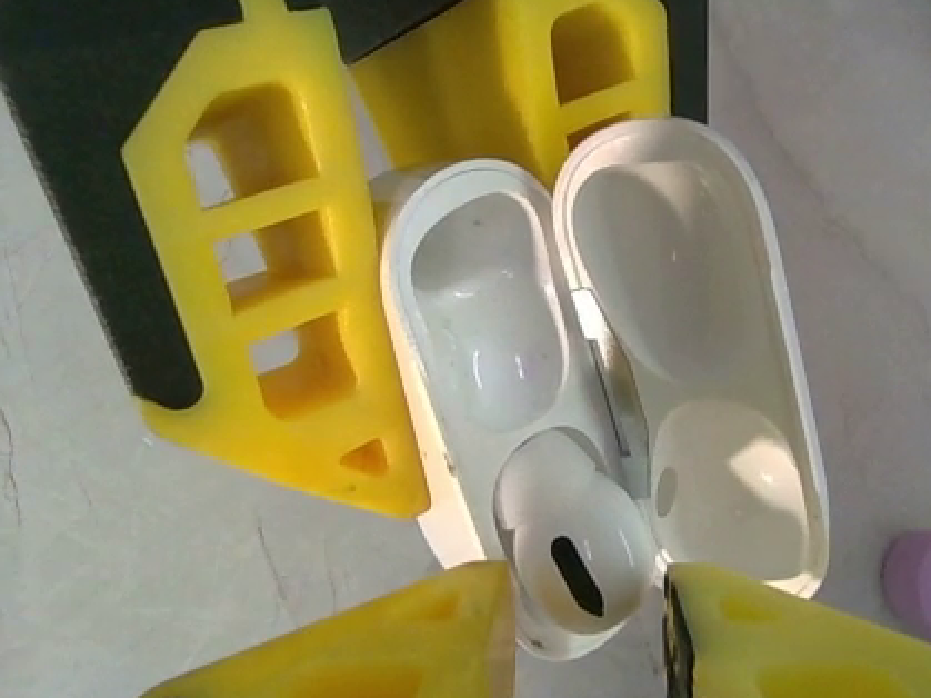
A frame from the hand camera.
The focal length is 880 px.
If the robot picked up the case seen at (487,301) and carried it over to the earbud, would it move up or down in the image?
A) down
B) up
A) down
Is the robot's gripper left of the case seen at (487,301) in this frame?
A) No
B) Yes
A) No
